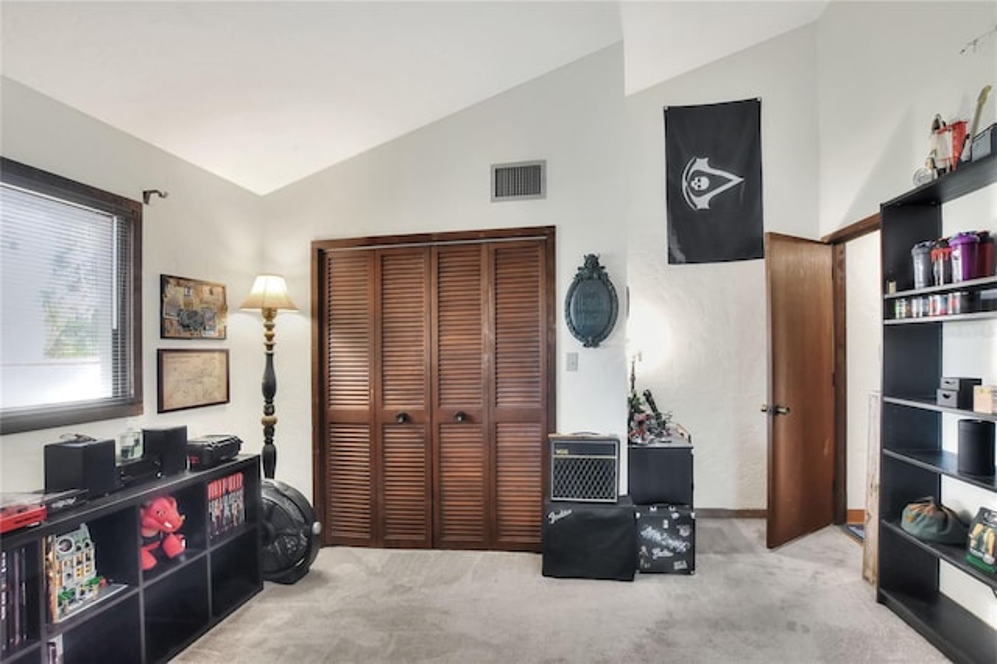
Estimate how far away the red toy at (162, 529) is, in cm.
219.1
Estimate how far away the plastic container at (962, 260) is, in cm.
211.3
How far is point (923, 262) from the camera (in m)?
2.348
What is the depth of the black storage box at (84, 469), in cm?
191.1
